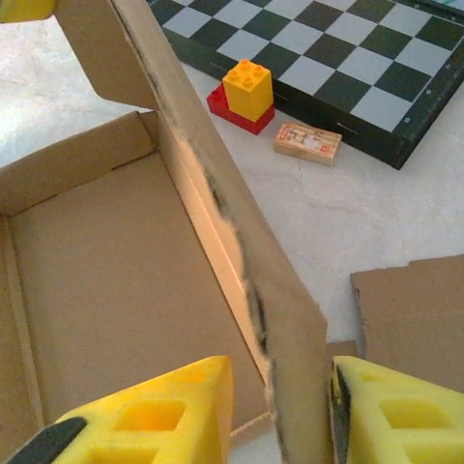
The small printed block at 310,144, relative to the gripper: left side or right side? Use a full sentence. The small printed block at 310,144 is positioned to the gripper's right.
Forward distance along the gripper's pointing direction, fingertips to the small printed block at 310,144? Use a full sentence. Looking down the gripper's axis, the fingertips are behind the small printed block at 310,144 by 28.9 centimeters.
